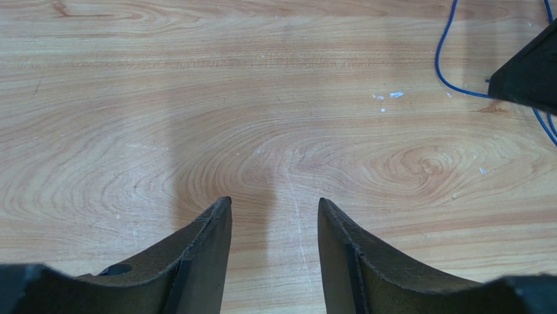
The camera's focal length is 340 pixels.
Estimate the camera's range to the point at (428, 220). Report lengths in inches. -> 8.4 in
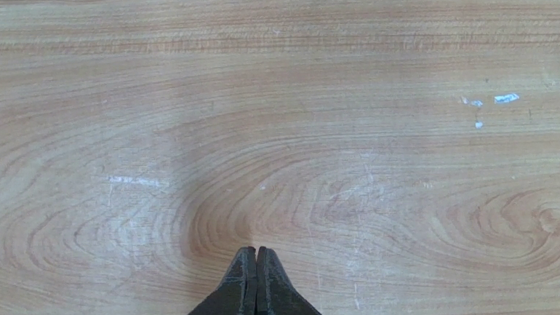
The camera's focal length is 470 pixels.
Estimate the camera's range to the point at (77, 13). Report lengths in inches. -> 6.1 in
